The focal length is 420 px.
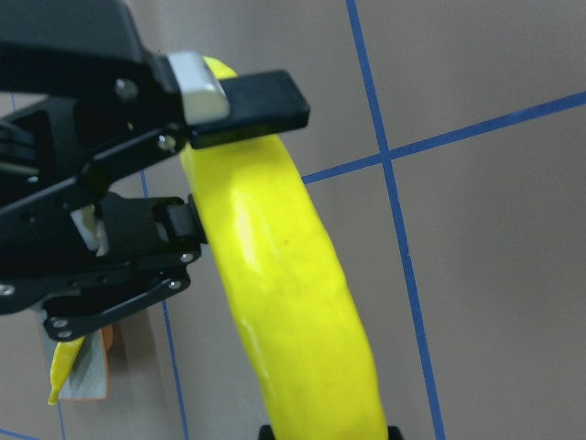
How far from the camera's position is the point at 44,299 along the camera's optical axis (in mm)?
188

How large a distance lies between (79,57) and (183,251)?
0.10 metres

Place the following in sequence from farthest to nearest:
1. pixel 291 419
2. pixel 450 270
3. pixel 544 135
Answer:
pixel 450 270 > pixel 544 135 > pixel 291 419

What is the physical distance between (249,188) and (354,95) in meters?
0.34

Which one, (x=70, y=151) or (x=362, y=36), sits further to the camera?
(x=362, y=36)

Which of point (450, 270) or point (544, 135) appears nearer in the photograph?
point (544, 135)

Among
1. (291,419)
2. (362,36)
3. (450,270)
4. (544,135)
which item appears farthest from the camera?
(362,36)

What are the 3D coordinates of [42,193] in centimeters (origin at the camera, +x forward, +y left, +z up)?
(14.3, 8.5, 0.8)

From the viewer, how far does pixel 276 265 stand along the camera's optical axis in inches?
5.55

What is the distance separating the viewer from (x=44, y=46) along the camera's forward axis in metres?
0.13

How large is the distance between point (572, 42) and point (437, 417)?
36.4 centimetres

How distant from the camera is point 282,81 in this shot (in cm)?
17.4

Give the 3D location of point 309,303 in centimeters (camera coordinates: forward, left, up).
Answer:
(13.7, -0.5, -2.8)

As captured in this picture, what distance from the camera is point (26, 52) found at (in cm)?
12.8

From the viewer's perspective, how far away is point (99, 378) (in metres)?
0.67

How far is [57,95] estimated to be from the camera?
14.1cm

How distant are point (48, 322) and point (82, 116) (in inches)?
4.16

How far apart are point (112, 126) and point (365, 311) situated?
0.37 m

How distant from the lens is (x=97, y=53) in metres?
0.13

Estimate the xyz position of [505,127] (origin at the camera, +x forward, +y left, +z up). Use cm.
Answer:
(37.5, -18.9, 8.1)

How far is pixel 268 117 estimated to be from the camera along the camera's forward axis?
16.2 cm

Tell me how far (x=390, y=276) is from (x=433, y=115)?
16.9cm

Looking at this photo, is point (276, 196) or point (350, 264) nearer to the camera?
point (276, 196)
